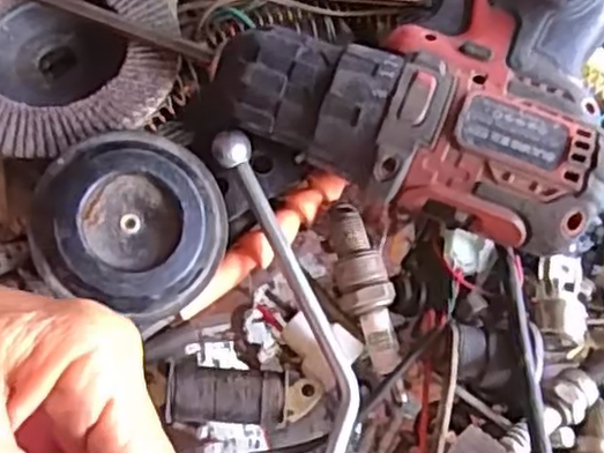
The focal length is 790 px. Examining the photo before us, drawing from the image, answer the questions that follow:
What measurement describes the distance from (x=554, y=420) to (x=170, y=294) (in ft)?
0.470

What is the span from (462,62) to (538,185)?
54 mm

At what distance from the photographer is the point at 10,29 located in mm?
311

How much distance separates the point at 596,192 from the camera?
268 mm

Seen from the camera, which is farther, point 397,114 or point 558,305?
point 558,305

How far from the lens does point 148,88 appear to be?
29.4 cm

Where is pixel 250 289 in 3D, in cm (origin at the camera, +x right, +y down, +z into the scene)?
(-2.1, 2.5, 31.3)

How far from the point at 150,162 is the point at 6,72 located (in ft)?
0.266

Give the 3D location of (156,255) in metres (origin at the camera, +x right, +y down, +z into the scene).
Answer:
(-0.051, 0.010, 0.275)

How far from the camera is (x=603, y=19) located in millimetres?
303

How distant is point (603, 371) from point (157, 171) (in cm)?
17.8

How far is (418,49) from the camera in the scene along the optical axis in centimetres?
29.1

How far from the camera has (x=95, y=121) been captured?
0.288 m

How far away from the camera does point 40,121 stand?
0.286 metres

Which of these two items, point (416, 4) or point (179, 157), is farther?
point (416, 4)

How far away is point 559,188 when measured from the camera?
0.881 feet

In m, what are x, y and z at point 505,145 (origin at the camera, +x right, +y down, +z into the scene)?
(0.068, -0.027, 0.269)

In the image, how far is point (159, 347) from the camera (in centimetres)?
29.3

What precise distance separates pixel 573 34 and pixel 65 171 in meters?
0.192

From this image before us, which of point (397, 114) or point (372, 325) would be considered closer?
point (397, 114)

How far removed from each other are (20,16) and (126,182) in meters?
0.094
